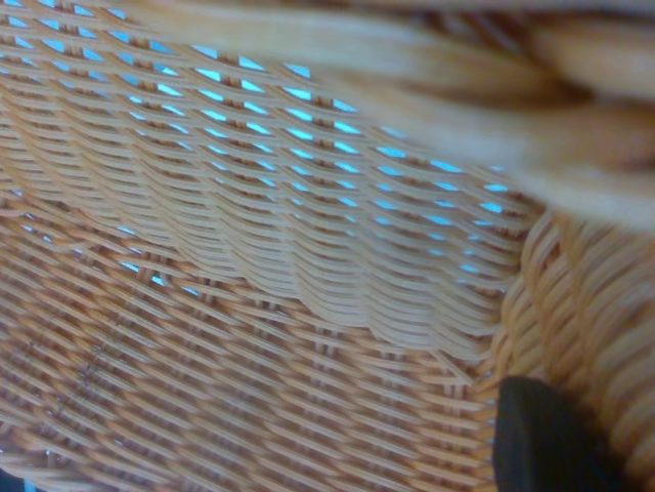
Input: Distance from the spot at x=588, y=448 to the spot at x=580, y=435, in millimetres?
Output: Straight line: 4 millimetres.
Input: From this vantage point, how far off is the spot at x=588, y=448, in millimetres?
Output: It's 95 millimetres away.
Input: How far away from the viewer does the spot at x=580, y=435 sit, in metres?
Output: Roughly 0.099 metres from the viewpoint.
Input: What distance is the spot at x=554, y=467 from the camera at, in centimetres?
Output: Depth: 9.0 centimetres.
